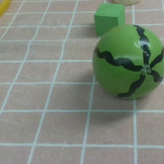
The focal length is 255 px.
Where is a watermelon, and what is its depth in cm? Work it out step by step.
Position in the image: (129, 62)
Edges: (119, 97), (139, 26)
Apparent size = √((139 − 119)² + (97 − 26)²) = 74 px
Real size ≈ 7.2 cm
Distance = focal length × real size ÷ apparent size = 255 × 7.2 ÷ 74 = 24.8 cm
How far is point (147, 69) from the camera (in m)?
0.228
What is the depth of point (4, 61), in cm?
34.2
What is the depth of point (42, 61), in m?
0.335
